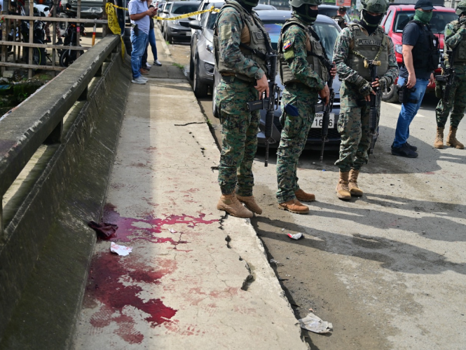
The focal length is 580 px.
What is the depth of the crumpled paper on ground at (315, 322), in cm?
337.1
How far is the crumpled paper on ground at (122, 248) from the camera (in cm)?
367.0
